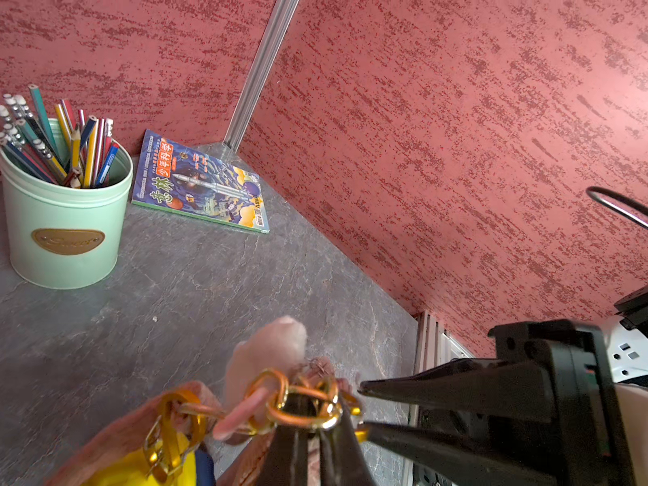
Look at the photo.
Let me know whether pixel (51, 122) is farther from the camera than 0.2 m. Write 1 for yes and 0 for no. 1
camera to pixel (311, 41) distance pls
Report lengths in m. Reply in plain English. The depth is 0.642 m.
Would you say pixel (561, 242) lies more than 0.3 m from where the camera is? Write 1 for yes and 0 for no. 1
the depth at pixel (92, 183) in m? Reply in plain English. 0.310 m from the camera.
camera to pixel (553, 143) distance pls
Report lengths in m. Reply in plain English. About 0.553 m from the camera.
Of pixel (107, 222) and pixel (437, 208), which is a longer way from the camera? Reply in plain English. Pixel (437, 208) is the more distant one.
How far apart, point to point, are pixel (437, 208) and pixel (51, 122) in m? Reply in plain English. I get 0.693 m.
